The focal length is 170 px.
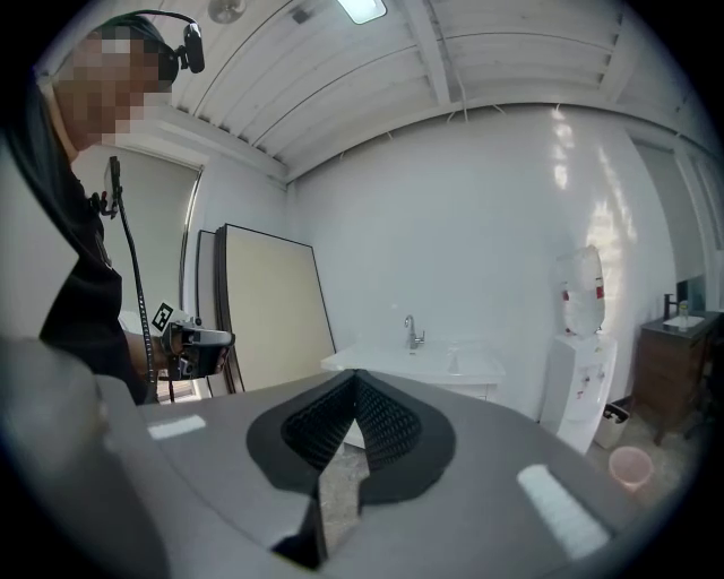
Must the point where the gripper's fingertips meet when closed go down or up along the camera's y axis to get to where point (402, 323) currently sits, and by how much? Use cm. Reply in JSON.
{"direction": "down", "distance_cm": 26.4}

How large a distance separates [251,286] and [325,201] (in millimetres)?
1202

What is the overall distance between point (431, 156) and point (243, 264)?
5.813ft

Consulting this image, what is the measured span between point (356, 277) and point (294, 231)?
3.383 feet

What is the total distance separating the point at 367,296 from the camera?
1.483 metres

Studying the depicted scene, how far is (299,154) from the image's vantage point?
1723mm

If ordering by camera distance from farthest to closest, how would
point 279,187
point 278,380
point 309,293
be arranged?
point 279,187 > point 309,293 > point 278,380

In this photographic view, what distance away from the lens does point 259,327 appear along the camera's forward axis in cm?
106.4

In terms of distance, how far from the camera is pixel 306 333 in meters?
1.390

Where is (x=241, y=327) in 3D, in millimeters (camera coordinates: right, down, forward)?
(-742, 275, 957)

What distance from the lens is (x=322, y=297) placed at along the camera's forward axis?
5.621ft

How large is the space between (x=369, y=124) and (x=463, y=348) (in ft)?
6.949

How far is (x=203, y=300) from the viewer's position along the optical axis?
3.394ft

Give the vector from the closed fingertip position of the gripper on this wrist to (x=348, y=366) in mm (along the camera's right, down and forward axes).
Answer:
(-45, 439, 855)

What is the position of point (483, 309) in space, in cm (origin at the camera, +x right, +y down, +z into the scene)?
(88.9, 17.6, 104.5)

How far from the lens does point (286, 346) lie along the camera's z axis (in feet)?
3.920

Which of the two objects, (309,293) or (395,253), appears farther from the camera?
(309,293)

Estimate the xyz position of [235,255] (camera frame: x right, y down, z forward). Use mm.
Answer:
(-869, -210, 1065)

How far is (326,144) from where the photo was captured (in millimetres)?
1580

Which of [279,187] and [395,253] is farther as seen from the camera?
[279,187]

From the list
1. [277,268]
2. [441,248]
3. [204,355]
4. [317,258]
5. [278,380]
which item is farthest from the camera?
[317,258]

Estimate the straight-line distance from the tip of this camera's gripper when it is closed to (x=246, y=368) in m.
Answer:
1.137

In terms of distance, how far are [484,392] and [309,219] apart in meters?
2.119

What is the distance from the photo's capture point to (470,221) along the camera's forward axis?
1100 millimetres

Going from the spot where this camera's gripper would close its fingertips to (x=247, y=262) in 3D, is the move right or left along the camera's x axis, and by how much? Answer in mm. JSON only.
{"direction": "left", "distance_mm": 805}

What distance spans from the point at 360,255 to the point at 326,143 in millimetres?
1359

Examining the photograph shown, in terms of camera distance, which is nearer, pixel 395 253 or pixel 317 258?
pixel 395 253
